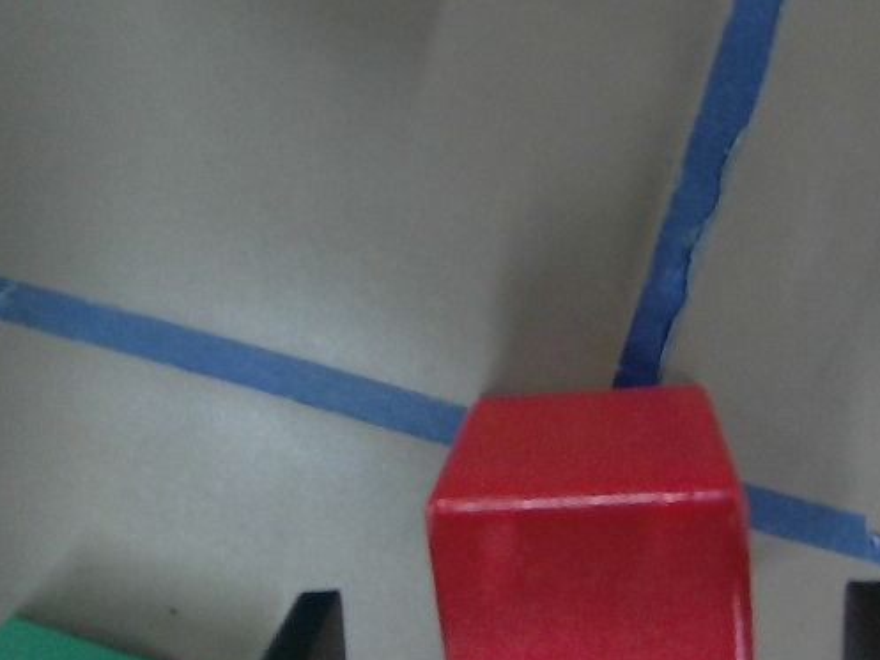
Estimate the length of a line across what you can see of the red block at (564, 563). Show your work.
Actual size ≈ 4.8 cm
Opposite edges: (432, 568), (747, 558)
Size in the image = sqrt((747 - 432)^2 + (568 - 558)^2) = 315 px
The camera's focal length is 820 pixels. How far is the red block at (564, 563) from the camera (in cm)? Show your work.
Distance from the camera = focal length * actual size / size in the image = 820 * 4.8 / 315 = 12.5 cm
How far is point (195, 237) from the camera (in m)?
0.172
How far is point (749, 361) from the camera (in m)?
0.166
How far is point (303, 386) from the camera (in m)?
0.177
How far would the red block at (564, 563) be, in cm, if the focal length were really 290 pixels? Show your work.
Distance from the camera = focal length * actual size / size in the image = 290 * 4.8 / 315 = 4.4 cm
